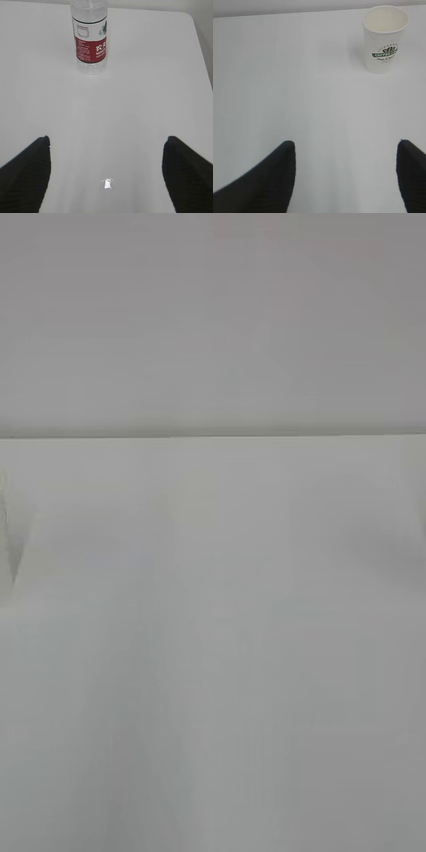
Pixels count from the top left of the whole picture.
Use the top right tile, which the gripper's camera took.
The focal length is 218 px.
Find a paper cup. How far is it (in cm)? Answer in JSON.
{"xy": [385, 39], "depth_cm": 38.8}
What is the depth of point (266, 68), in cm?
49.4
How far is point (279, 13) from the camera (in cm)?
64.6
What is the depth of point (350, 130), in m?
0.40
